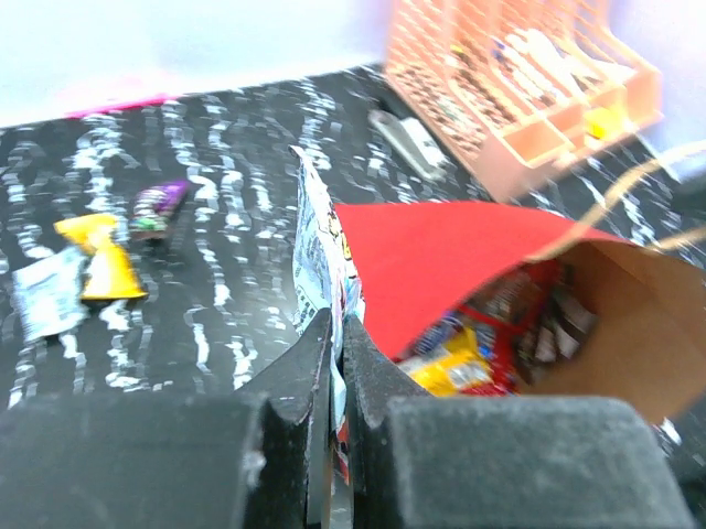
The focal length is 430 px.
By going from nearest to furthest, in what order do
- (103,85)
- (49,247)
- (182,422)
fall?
(182,422), (49,247), (103,85)

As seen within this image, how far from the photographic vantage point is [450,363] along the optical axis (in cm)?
47.4

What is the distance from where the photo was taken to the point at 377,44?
2.440 feet

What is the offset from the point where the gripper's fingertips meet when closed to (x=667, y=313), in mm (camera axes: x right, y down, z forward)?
(257, 18, 188)

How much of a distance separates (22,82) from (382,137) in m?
0.522

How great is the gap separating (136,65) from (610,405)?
75.7cm

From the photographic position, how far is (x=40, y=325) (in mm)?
482

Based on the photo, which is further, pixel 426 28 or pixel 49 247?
pixel 426 28

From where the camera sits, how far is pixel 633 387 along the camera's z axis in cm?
34.7

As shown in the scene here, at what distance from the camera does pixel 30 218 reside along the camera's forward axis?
561 mm

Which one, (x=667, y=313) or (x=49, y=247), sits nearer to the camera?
(x=667, y=313)

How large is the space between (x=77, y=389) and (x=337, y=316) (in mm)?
461

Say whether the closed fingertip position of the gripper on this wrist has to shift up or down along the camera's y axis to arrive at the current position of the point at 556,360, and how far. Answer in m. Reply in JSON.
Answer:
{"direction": "down", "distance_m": 0.082}

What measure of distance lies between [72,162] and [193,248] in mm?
235

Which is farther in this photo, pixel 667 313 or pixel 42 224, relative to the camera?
pixel 42 224

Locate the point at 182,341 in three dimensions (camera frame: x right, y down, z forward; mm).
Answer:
(-189, 86, 501)

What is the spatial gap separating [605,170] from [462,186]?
24.2cm

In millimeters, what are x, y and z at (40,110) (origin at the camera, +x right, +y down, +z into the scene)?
(-455, -234, 638)

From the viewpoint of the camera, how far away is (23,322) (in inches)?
19.52

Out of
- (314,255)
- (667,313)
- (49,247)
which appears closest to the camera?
(314,255)

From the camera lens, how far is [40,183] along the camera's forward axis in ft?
1.930

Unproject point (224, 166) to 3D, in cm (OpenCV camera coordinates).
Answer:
(-17.4, -14.5, 62.5)

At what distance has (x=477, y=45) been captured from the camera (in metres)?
0.738

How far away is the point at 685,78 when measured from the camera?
2.216 ft

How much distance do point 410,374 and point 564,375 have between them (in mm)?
164

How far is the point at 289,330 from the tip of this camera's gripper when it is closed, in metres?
0.378

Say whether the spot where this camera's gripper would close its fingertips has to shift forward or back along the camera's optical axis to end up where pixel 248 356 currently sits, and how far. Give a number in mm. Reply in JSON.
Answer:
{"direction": "forward", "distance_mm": 349}
